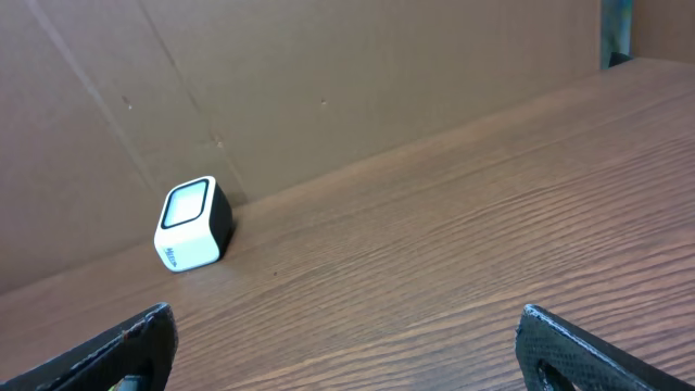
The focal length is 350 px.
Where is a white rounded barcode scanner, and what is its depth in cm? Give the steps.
Position in the image: (193, 228)
Edge pixels: (155, 237), (231, 211)
Apparent span = sqrt((231 - 155)^2 + (237 - 211)^2) = 80 px
Actual span ≈ 11.5 cm
Depth = focal length * actual span / apparent span = 350 * 11.5 / 80 = 50.3 cm
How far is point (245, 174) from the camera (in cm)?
63.6
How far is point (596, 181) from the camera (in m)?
0.379
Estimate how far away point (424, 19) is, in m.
0.548
